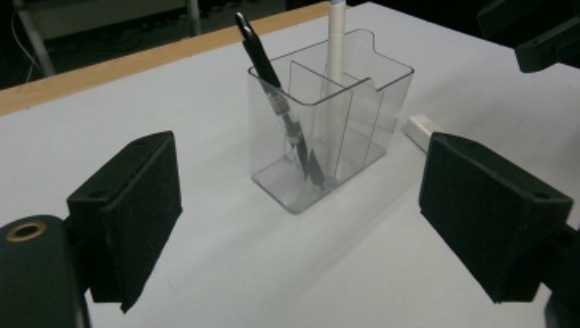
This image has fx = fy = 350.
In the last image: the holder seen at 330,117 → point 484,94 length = 30.4 centimeters
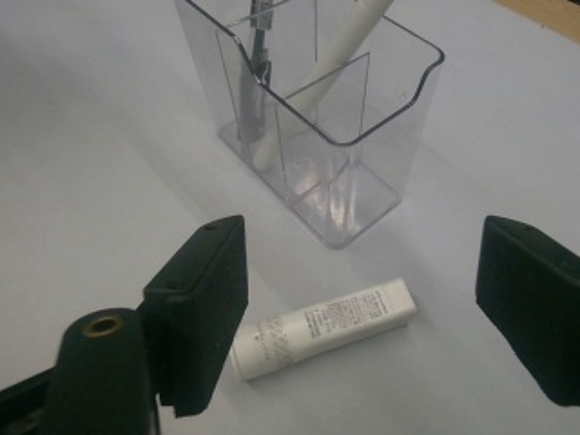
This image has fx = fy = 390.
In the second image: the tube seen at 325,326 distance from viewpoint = 17.9 centimeters
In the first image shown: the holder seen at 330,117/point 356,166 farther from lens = Point 356,166
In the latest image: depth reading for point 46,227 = 24.4 centimeters
